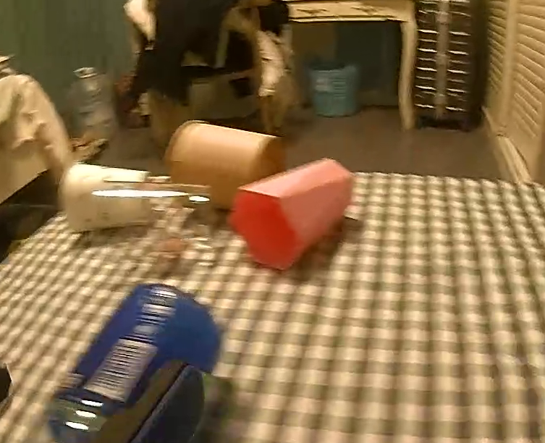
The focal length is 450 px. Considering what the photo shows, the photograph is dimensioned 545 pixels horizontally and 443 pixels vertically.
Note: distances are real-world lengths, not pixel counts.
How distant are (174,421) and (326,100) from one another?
2458 millimetres

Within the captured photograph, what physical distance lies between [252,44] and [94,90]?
1274mm

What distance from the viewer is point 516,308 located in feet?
0.837

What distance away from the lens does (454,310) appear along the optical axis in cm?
26.9

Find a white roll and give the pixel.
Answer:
[100, 205]

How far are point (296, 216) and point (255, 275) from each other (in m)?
0.056

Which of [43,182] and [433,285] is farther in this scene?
[43,182]

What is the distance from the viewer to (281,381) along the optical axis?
0.784 ft

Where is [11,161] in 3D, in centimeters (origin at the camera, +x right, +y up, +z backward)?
(-90.8, 20.6, -133.5)

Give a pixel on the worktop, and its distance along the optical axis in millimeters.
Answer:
(416,370), 227 millimeters

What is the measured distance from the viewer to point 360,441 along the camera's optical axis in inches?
7.67

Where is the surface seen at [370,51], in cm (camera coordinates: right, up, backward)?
(51.6, 97.2, -236.2)

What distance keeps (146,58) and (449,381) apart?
1741mm

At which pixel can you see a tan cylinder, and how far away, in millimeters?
(224, 163), 388 millimeters

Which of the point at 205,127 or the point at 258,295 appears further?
the point at 205,127

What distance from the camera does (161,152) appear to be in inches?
87.86

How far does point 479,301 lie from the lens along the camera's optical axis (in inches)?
10.62

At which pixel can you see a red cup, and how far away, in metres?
(292, 210), 0.317 metres

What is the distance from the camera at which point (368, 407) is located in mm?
213

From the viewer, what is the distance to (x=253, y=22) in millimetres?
1712

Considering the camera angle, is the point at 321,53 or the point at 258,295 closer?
the point at 258,295

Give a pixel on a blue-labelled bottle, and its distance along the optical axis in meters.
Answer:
(134, 347), 0.190 meters
